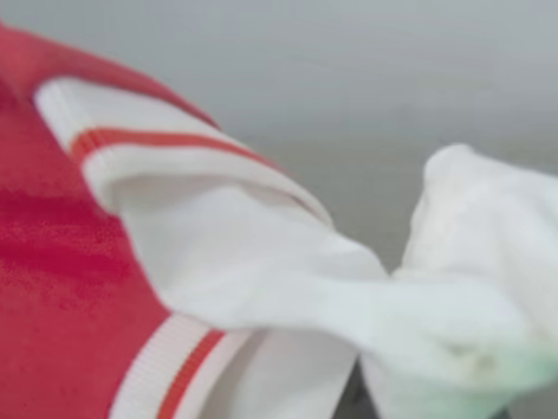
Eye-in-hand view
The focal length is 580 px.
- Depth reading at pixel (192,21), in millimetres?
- roughly 519 mm
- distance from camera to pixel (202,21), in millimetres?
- roughly 517 mm
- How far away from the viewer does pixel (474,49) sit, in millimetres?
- roughly 478 mm
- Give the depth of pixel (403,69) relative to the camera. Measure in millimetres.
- roughly 506 mm
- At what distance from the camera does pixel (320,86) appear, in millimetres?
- roughly 536 mm
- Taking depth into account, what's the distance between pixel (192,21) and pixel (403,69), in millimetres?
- roughly 178 mm
